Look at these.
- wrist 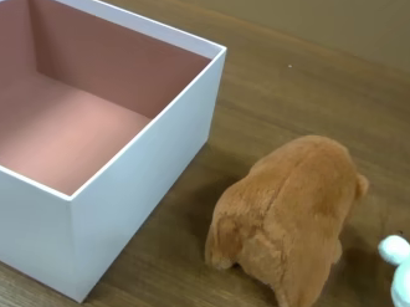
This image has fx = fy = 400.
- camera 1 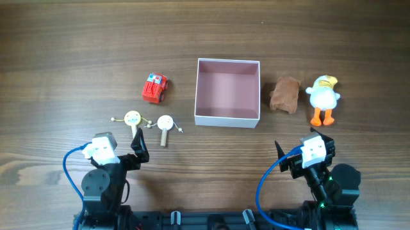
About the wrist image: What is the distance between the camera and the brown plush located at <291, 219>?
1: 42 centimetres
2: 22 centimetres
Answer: 2
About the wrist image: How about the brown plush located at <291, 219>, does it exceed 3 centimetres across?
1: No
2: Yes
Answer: 2
